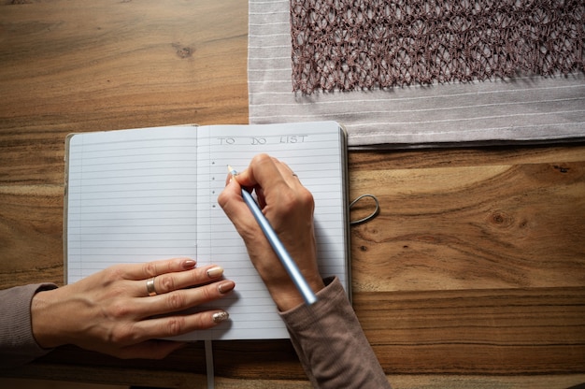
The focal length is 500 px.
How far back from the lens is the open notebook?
approximately 488 mm

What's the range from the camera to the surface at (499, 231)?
approximately 487 mm

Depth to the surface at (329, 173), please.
approximately 485 mm

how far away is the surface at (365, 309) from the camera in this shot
approximately 486 mm

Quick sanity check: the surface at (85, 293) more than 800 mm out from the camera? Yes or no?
no

